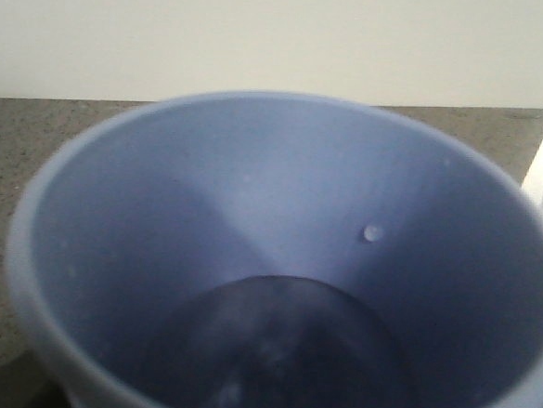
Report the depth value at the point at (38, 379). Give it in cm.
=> Roughly 6.7 cm.
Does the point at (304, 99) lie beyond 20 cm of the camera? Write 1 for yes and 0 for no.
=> 0
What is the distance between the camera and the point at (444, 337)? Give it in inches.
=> Roughly 3.3 in.
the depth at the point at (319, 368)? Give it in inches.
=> Roughly 4.4 in.
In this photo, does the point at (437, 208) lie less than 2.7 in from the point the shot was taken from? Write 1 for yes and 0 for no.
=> 0
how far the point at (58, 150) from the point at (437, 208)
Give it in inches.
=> Roughly 10.0 in.
